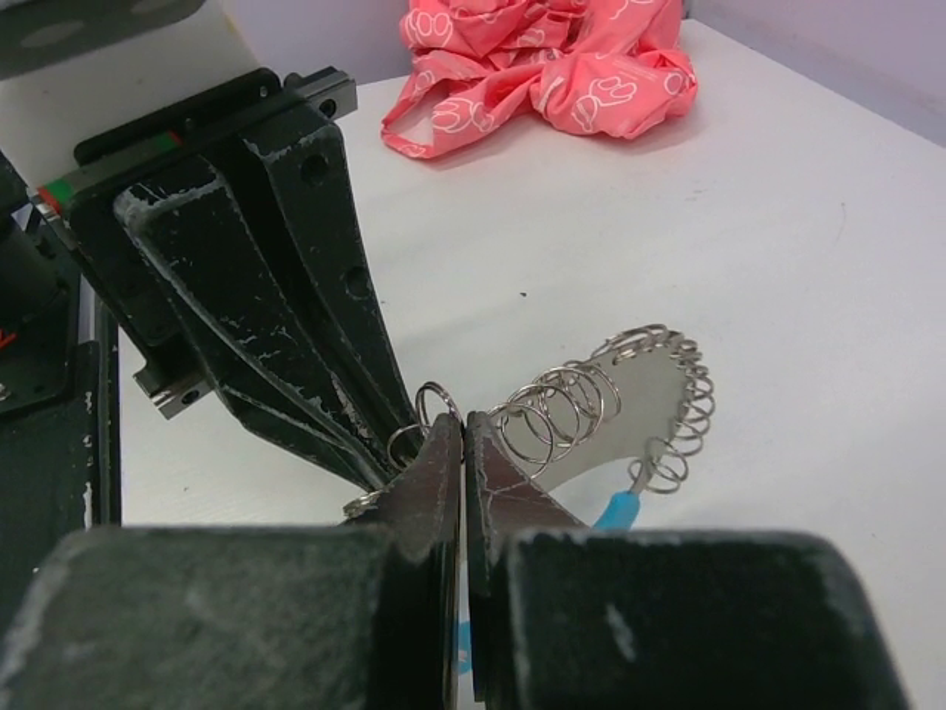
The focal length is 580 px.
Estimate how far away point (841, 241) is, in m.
0.430
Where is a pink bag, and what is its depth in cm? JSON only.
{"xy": [599, 65], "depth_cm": 53.6}
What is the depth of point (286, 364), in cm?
14.7
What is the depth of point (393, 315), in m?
0.392
